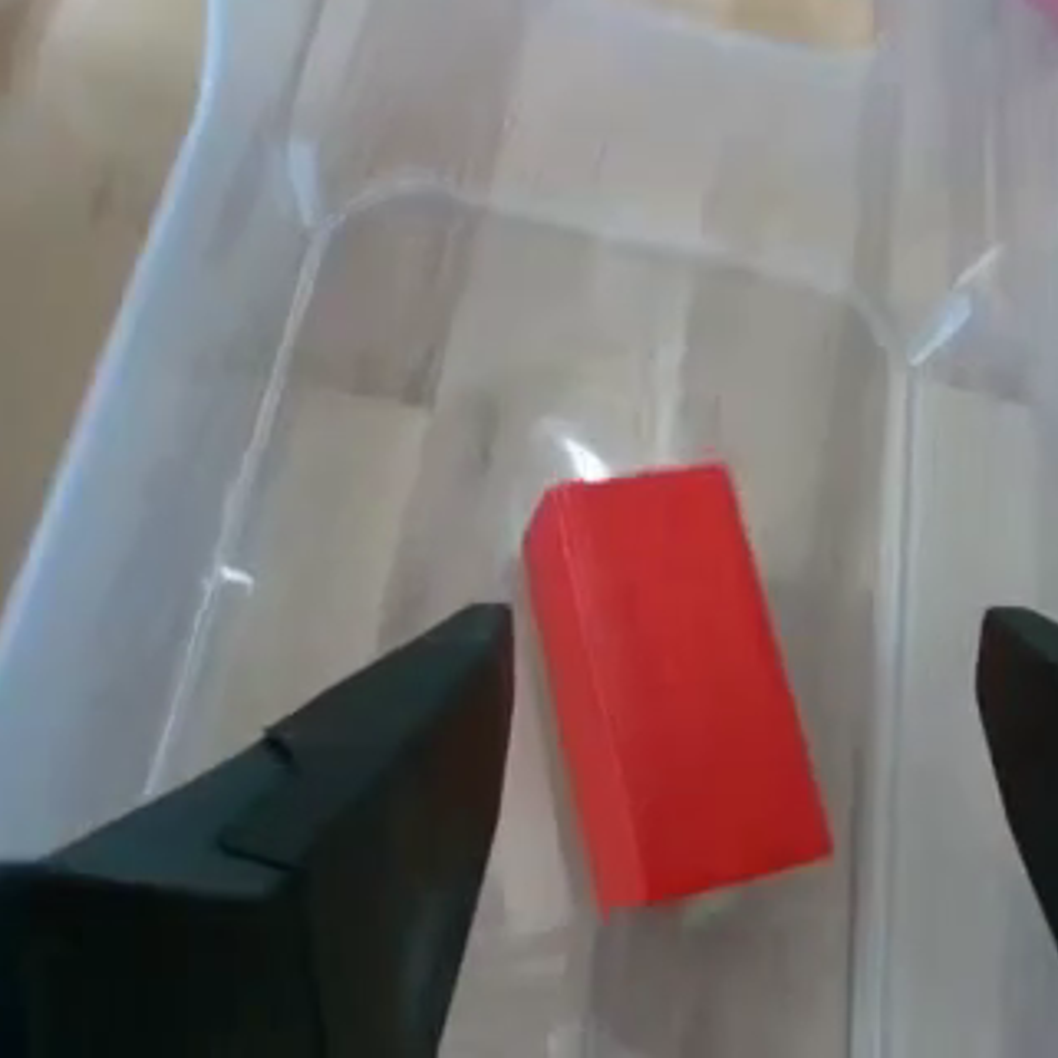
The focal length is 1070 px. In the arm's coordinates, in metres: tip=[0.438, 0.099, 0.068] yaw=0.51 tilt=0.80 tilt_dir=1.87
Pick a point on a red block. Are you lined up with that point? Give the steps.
Red block: at (670, 733)
Spot straight below the gripper: (675, 745)
Error right in the image: about 0.000 m
Error up in the image: about 0.001 m
Image right, in the arm's axes = (cos(yaw), sin(yaw)) = (cos(0.51), sin(0.51)) = (0.873, 0.488)
Image up, in the arm's axes = (-sin(yaw), cos(yaw)) = (-0.488, 0.873)
Move = error right * image right + error up * image up = 0.000 * (0.873, 0.488) + 0.001 * (-0.488, 0.873) = (0.000, 0.001) m
New position = tip + move = (0.438, 0.099) + (0.000, 0.001) = (0.438, 0.100) m
Length of the move = sqrt(0.000^2 + 0.001^2) = 0.001 m
Lined up (within 0.02 m)? 0.001 < 0.02, so yes
